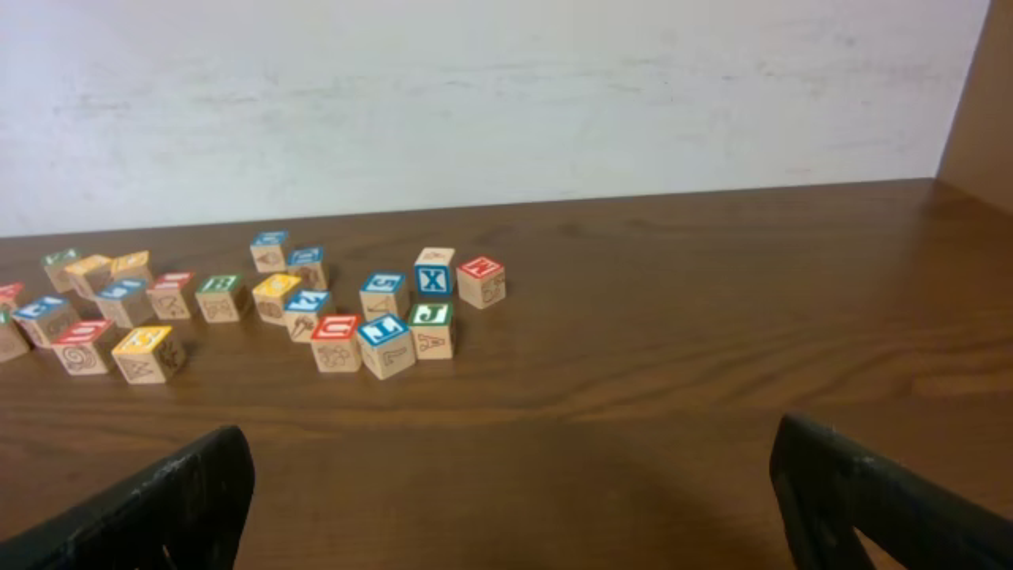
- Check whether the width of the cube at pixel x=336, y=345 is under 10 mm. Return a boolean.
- false
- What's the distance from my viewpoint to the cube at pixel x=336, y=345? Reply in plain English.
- Somewhere near 361 mm.
